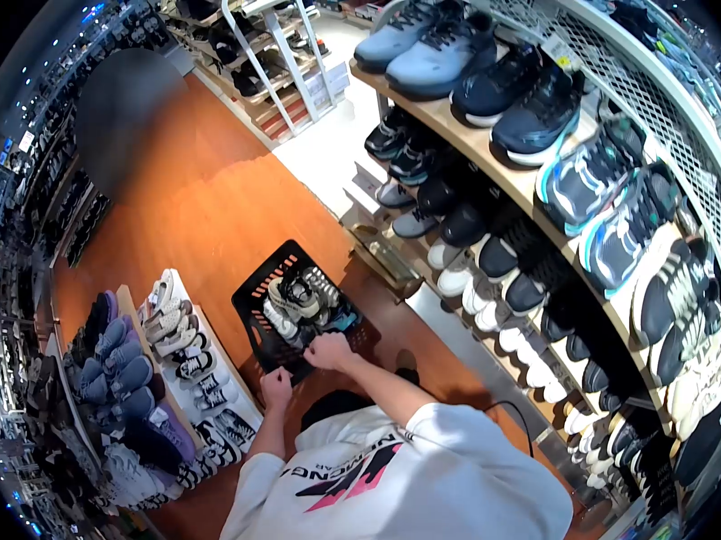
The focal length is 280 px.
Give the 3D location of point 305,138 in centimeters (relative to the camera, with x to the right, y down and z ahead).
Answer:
(-34.4, -82.4, 156.6)

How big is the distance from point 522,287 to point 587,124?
391mm

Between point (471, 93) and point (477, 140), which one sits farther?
point (477, 140)

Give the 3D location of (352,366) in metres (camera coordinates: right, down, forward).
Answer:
(-0.016, 0.185, 0.511)

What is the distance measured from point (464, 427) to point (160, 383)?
38.02 inches

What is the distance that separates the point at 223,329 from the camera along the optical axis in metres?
1.35

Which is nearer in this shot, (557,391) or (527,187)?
(527,187)

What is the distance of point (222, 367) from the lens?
100.6 cm

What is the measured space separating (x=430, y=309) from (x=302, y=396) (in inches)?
30.64

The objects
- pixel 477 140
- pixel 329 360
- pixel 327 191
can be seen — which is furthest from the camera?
pixel 327 191

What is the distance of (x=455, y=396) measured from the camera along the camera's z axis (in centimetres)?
115.2

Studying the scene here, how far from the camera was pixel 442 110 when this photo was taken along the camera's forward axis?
391 mm

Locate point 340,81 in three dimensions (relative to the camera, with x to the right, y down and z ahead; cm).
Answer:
(-12.6, -115.1, 140.1)

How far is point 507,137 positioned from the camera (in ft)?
1.02

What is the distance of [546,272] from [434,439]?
0.43 metres

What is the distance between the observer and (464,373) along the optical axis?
3.866 ft

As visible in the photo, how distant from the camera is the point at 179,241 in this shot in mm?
1550

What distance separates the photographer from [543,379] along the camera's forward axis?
729 mm

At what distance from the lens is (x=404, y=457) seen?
0.916 feet

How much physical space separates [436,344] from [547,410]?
0.70 m

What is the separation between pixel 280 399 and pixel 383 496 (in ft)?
1.25

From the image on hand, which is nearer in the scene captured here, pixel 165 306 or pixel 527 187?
pixel 527 187

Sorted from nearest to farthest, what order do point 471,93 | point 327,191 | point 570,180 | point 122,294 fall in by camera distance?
point 570,180 < point 471,93 < point 122,294 < point 327,191
